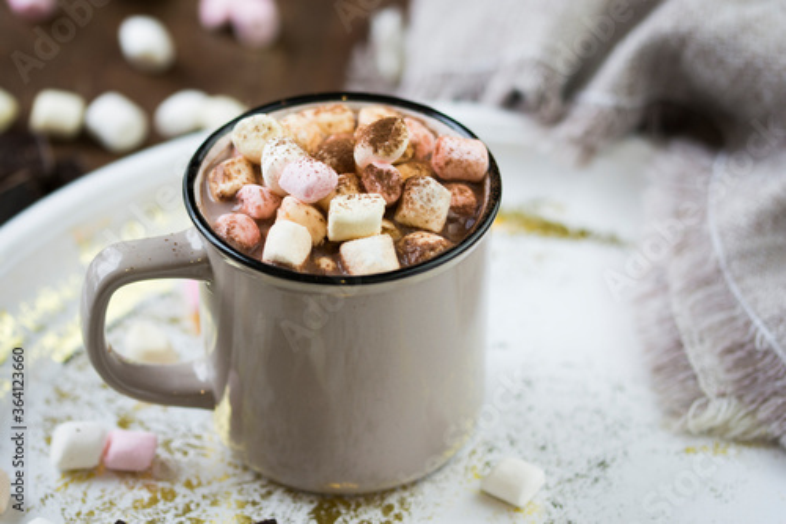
quick q: the mug rim located at (315,277) farther from cam than the point at (681,427)? (Y/N)
N
Tell me the distance from the viewpoint to the mug handle. Answer in cm.
roughly 36.0 centimetres
Could you estimate how far the marshmallow located at (514,482) is from the camera? Answer in cm.
roughly 39.6 centimetres
